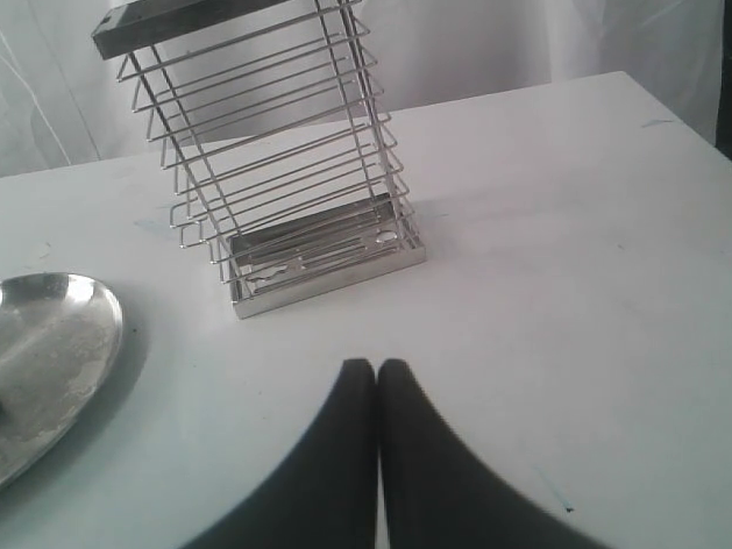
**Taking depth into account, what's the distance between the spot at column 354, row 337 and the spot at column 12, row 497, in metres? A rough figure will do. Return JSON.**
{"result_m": 0.22}

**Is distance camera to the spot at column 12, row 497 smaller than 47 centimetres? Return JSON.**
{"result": true}

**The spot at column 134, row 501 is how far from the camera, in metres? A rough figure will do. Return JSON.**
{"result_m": 0.31}

